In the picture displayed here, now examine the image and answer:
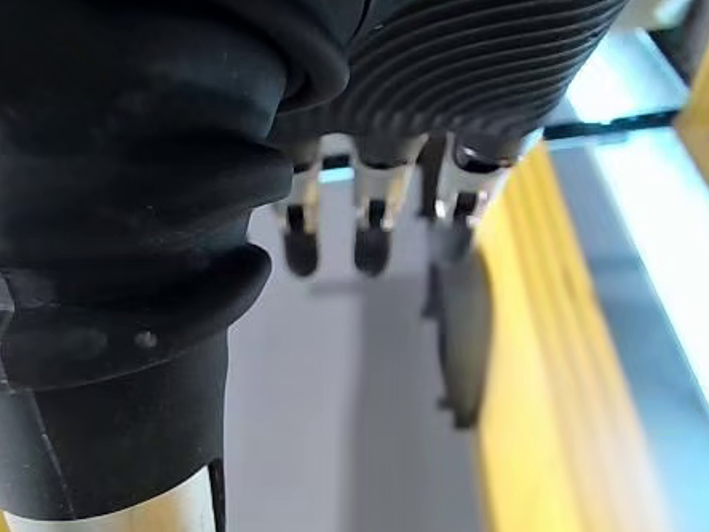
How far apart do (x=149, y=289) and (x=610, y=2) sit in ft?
0.28

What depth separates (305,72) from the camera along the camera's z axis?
0.07 metres

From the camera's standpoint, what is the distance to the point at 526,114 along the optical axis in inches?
4.29

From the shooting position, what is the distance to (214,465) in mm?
82

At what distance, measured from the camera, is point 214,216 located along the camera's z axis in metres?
0.06

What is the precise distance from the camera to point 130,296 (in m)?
0.06

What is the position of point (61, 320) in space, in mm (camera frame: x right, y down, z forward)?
(-37, 7, 57)

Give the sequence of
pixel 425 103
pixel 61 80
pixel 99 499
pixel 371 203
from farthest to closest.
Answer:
pixel 371 203, pixel 425 103, pixel 99 499, pixel 61 80

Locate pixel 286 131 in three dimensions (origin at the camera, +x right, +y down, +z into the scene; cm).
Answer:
(-1.5, -2.9, 10.8)

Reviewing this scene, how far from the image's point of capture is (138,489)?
0.07 meters

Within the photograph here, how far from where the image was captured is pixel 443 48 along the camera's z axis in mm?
86

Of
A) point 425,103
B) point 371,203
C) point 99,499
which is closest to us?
point 99,499

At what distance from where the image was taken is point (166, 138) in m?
0.06

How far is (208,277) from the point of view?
68 mm

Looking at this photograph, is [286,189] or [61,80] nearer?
[61,80]

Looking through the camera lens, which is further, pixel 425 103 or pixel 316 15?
pixel 425 103

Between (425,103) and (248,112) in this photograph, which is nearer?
(248,112)

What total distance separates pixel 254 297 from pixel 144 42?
0.04 meters

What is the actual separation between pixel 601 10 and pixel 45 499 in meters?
0.12

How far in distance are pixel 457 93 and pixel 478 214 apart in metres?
0.09

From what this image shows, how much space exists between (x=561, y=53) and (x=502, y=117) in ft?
0.05

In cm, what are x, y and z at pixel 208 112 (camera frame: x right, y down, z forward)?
(-1.8, -1.9, 6.0)

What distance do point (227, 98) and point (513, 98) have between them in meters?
0.06
